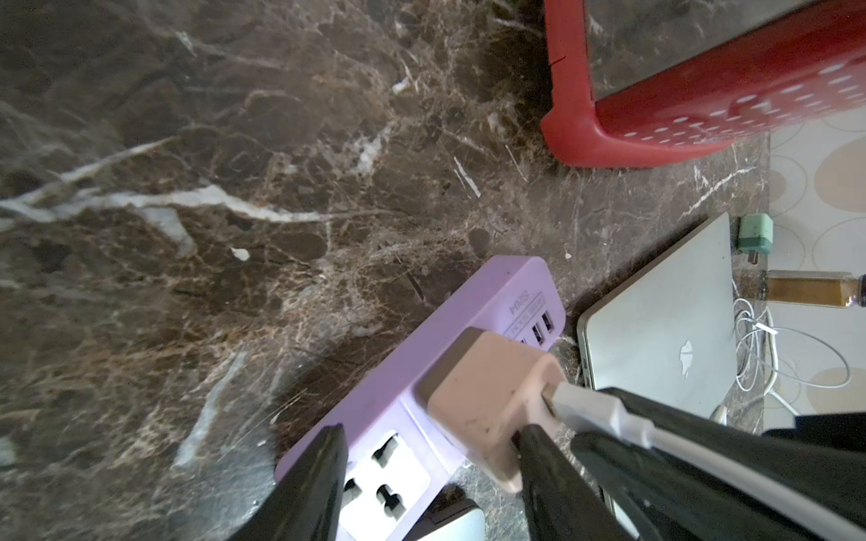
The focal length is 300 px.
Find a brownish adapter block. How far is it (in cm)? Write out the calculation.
Pixel: (485, 382)
Edges: (460, 446), (544, 351)
Span in the image = sqrt((544 - 460)^2 + (446 - 351)^2) = 127 px
Physical span ≈ 4.1 cm
Depth = focal length * physical span / span in the image = 300 * 4.1 / 127 = 9.7 cm
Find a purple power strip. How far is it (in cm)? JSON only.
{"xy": [506, 301], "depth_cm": 15.2}
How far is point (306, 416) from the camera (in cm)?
13.4
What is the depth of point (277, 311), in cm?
12.6
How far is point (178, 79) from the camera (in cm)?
10.7
